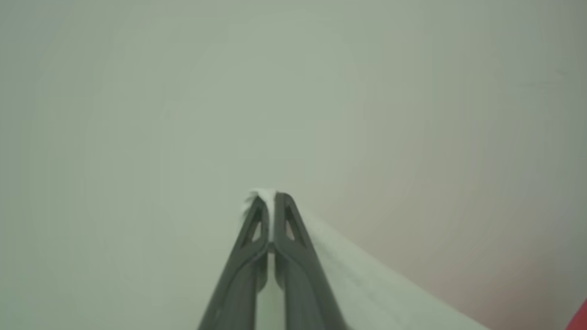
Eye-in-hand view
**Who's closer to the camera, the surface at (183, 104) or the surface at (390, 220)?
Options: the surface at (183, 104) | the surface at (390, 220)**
the surface at (183, 104)

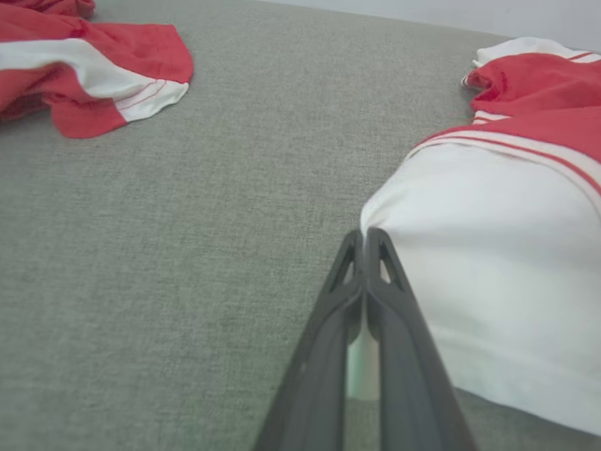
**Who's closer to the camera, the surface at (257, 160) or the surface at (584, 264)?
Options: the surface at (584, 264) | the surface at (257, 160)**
the surface at (584, 264)

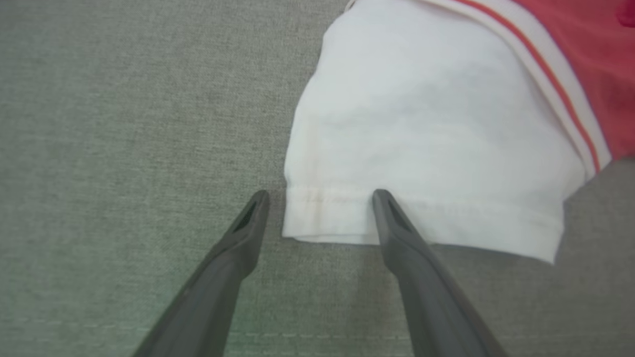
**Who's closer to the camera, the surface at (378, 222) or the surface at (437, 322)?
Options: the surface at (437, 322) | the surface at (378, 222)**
the surface at (437, 322)

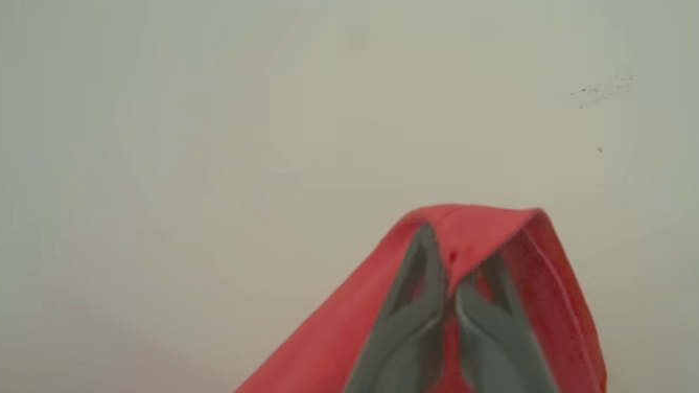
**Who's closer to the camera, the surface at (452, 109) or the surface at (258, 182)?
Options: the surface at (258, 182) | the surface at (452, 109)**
the surface at (452, 109)

